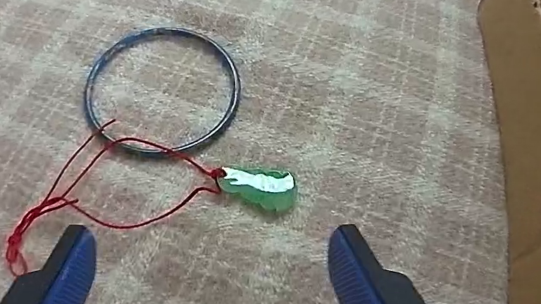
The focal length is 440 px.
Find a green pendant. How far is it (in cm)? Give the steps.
Pixel: (270, 190)
Edges: (218, 179), (296, 195)
Size in pixels = sqrt((296 - 218)^2 + (195 - 179)^2) = 80 px
Actual size ≈ 3.1 cm
Distance from the camera = focal length * actual size / size in pixels = 440 * 3.1 / 80 = 17.1 cm
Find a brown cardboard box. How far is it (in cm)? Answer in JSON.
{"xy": [532, 24], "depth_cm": 14.0}
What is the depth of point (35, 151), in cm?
18.1
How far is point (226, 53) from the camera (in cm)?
20.3
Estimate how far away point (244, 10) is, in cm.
21.8
